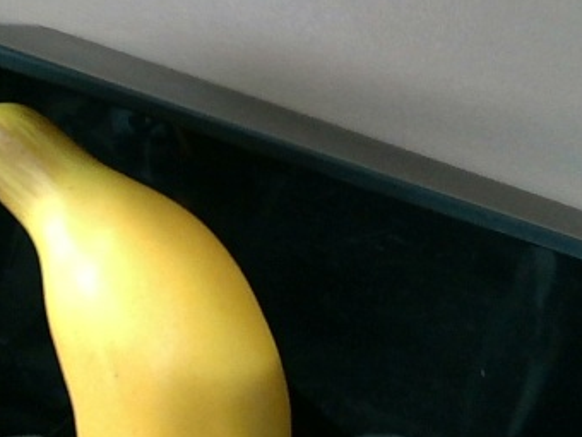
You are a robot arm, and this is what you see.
Find a banana. Give the pixel, then the depth in inches.
column 156, row 350, 4.4 inches

